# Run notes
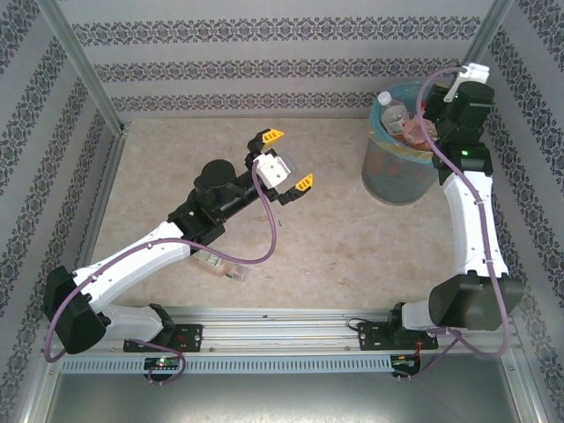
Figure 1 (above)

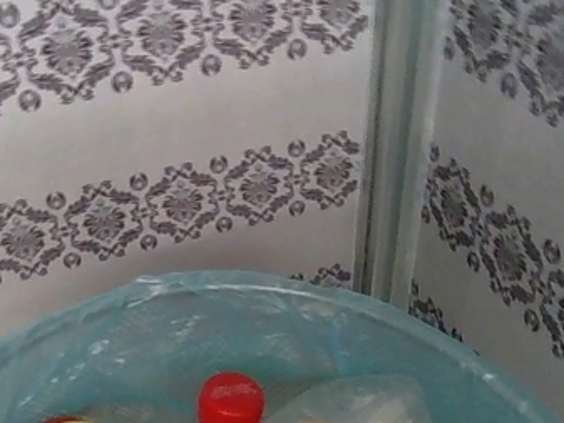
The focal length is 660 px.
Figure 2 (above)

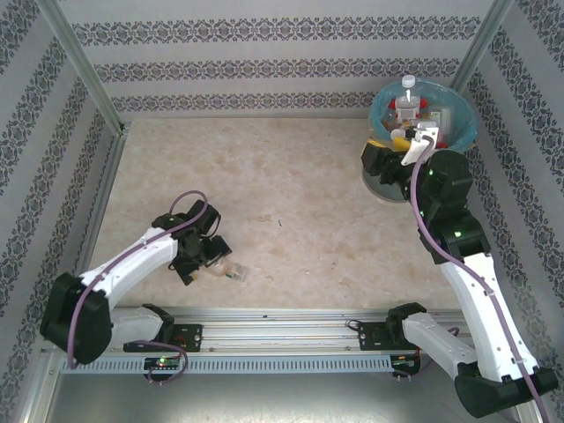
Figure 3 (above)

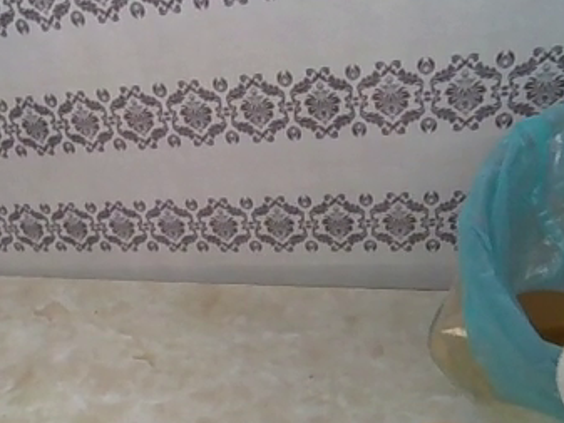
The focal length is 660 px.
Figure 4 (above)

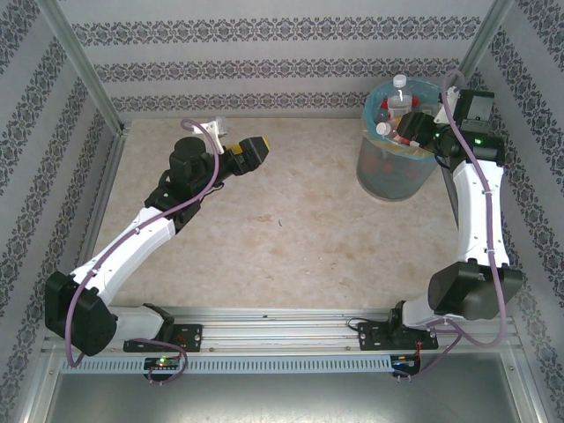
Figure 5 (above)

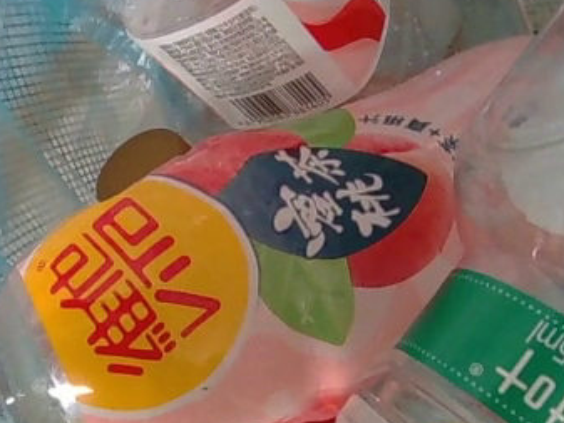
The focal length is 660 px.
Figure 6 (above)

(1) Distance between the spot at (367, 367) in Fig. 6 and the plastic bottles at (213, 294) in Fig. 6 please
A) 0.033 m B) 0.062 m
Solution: A)
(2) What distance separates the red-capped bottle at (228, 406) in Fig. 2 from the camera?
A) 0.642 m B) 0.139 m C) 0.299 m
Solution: C)
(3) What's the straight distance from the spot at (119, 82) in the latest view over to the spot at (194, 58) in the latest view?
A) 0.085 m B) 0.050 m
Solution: B)
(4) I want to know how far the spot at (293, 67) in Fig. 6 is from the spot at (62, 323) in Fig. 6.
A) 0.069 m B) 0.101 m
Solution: B)
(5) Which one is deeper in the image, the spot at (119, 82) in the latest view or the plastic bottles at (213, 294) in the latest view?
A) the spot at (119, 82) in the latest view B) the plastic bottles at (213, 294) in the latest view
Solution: A)
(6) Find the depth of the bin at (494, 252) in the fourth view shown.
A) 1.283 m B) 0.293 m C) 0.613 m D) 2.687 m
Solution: B)
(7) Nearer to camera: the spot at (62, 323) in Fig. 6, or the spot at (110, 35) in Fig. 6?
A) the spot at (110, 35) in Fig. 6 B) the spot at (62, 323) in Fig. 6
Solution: B)
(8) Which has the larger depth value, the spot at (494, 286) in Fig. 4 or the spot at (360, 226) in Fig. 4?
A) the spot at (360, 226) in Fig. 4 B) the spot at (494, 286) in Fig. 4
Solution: A)
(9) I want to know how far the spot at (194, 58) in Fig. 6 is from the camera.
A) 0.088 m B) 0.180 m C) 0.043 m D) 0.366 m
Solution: B)
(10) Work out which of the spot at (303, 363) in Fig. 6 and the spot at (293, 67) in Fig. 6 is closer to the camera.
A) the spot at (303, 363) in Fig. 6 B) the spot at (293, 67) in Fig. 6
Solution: A)
